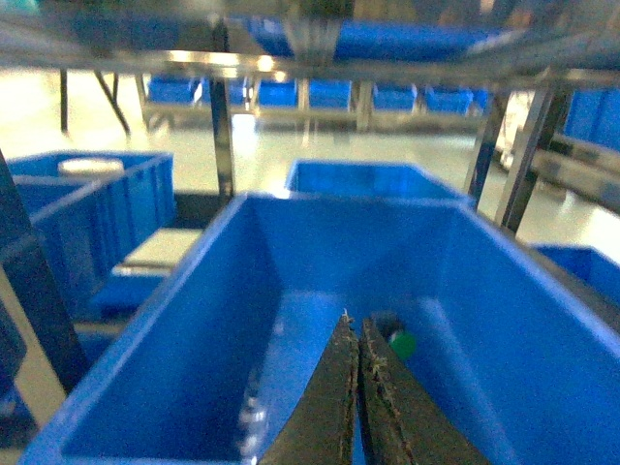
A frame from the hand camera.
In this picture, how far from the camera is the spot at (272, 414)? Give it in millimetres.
The depth is 423 millimetres.
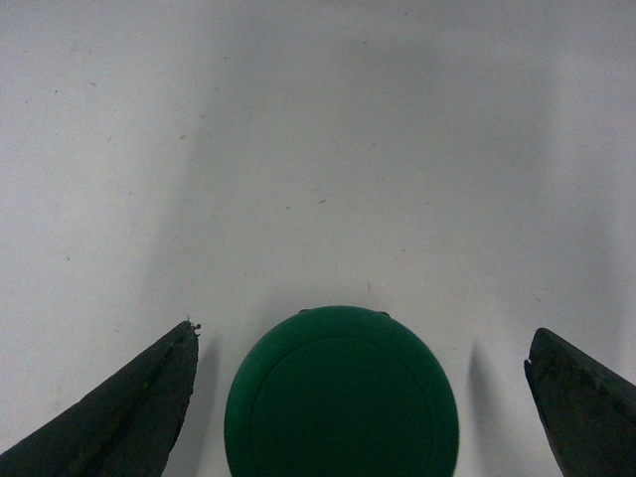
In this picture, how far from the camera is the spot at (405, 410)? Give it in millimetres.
The depth is 78 millimetres.
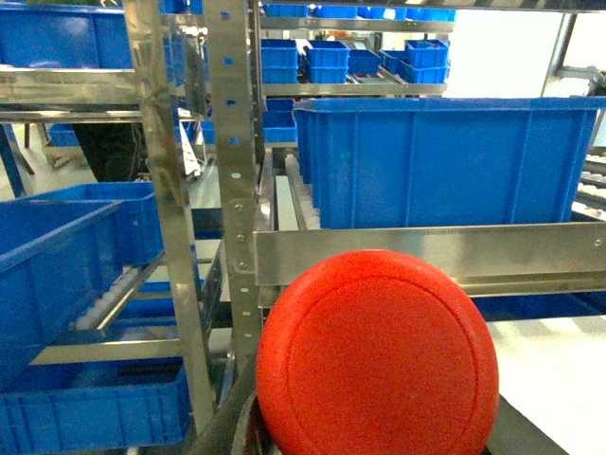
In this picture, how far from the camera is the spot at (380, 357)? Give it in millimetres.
The depth is 64 millimetres.
